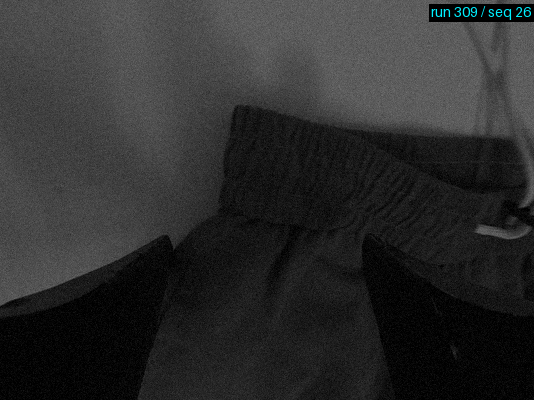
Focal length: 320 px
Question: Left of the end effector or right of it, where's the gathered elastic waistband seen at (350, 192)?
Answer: Right.

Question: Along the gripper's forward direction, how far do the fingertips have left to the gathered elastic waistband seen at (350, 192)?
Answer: About 26 mm.

